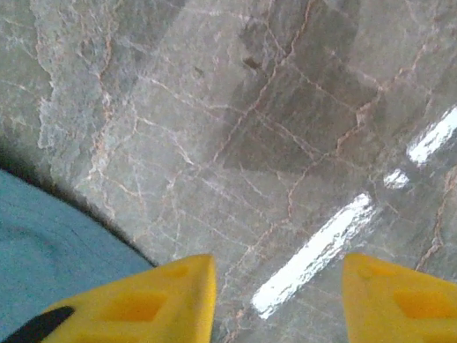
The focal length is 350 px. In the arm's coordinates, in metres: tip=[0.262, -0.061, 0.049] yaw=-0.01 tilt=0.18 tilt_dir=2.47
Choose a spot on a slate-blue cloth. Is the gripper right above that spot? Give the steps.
Slate-blue cloth: at (54, 253)
Spot straight below the gripper: (292, 202)
Gap right in the picture: about -0.101 m
Gap up in the picture: about -0.029 m
Picture right, in the arm's axes = (cos(yaw), sin(yaw)) = (cos(-0.01), sin(-0.01)) = (1.000, -0.010)
Picture up, in the arm's axes = (-sin(yaw), cos(yaw)) = (0.010, 1.000)
Move = gap right * picture right + gap up * picture up = -0.101 * (1.000, -0.010) + (-0.029) * (0.010, 1.000) = (-0.101, -0.028) m
Target = tip + move = (0.262, -0.061) + (-0.101, -0.028) = (0.161, -0.089) m
Distance to move = sqrt((-0.101)^2 + (-0.028)^2) = 0.105 m
Lined up (within 0.02 m)? 0.105 >= 0.02, so no
